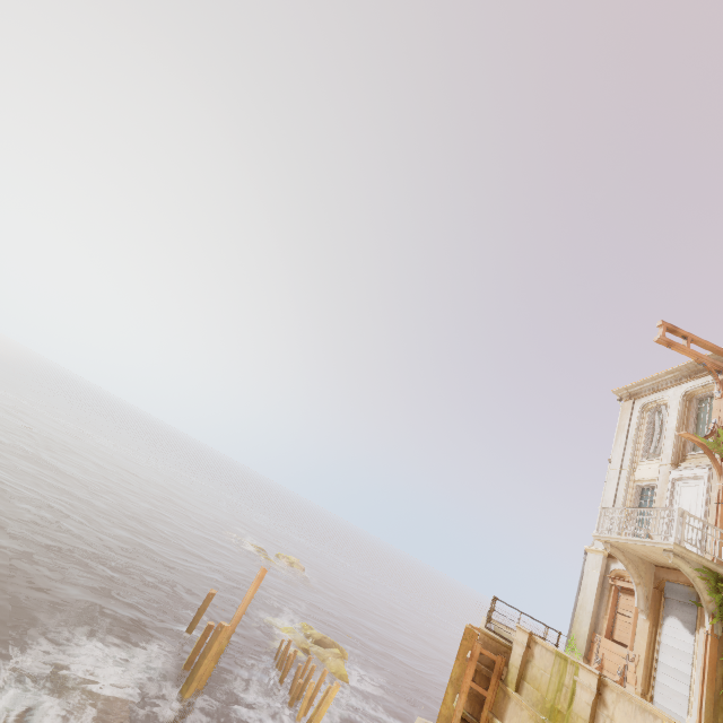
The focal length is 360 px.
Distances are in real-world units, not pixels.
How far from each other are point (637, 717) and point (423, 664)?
43.8 metres

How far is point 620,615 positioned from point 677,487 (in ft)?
17.6

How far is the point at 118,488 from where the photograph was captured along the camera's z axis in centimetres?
4594

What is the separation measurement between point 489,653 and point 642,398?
561 inches

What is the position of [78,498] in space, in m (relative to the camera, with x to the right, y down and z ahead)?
(-26.98, 13.09, 34.47)

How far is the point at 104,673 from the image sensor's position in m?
14.8

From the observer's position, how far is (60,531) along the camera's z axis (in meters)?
25.8

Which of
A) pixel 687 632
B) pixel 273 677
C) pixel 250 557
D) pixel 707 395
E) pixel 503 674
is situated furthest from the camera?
pixel 250 557

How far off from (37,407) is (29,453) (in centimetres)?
4707

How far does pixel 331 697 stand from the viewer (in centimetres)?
1683

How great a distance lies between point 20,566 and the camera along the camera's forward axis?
762 inches

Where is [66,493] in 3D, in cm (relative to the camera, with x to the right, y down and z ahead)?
(-2791, 1244, 3416)

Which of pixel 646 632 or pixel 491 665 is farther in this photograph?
pixel 646 632

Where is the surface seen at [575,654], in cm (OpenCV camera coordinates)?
(846, 1158, 1428)

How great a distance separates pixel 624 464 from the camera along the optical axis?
17.1 m

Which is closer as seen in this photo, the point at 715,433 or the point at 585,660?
the point at 715,433

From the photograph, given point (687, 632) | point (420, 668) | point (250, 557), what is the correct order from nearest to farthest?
point (687, 632) < point (420, 668) < point (250, 557)

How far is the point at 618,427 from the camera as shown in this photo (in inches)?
730

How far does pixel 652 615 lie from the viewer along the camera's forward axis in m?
12.5

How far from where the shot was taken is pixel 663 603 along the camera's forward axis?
12469mm

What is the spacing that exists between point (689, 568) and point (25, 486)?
4320cm

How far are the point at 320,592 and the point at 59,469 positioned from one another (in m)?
35.3

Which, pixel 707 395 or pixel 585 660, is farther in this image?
pixel 707 395
